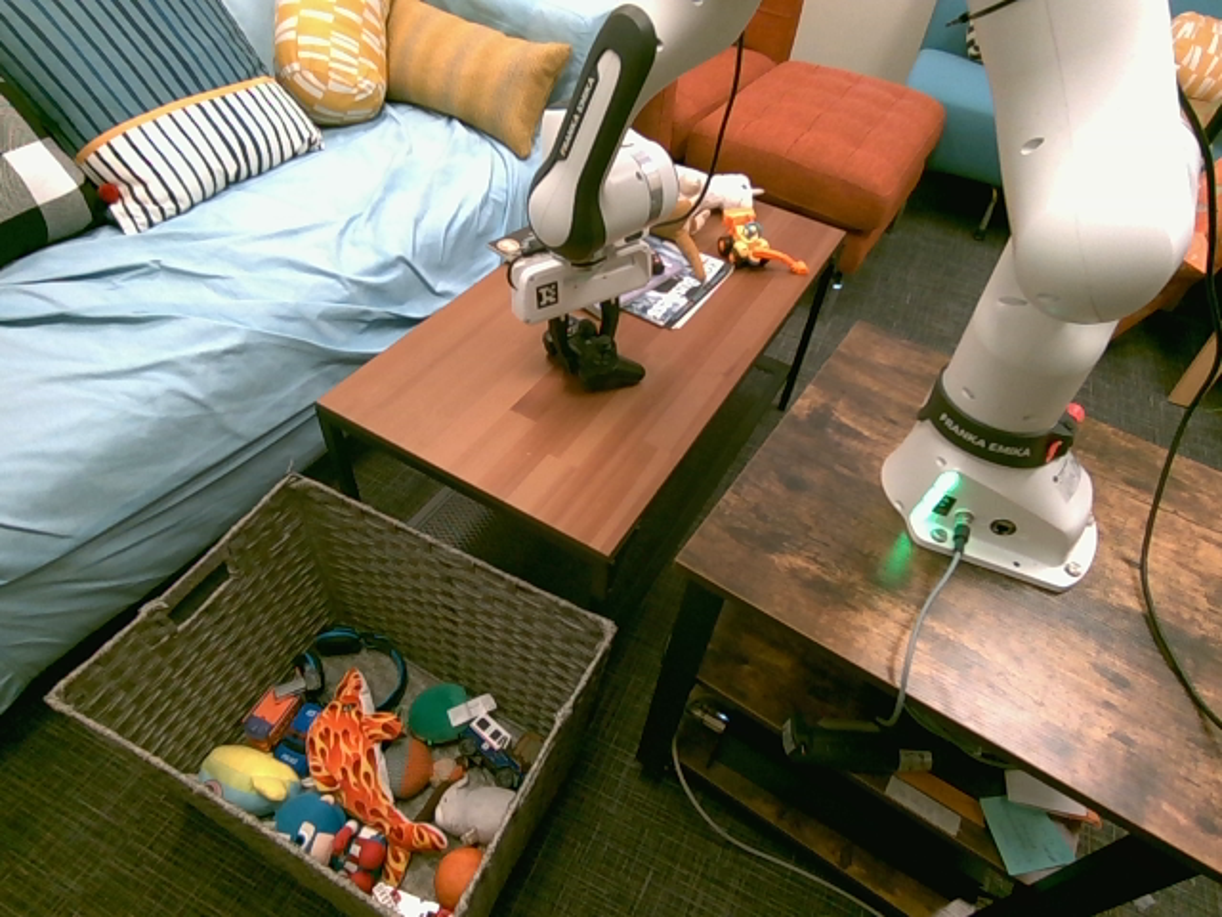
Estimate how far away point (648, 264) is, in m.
1.003
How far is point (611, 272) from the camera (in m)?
0.982
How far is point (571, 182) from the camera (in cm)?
74.3
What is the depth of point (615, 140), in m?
0.697
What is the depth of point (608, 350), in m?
1.068
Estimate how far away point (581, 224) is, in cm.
75.8
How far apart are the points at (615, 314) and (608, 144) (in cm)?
34.6
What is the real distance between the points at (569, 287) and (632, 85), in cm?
32.5
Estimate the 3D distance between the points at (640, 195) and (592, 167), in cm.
8.6
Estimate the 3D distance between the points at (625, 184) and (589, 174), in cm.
6.3
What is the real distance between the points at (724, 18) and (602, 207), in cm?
19.7
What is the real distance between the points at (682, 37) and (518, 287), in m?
0.368
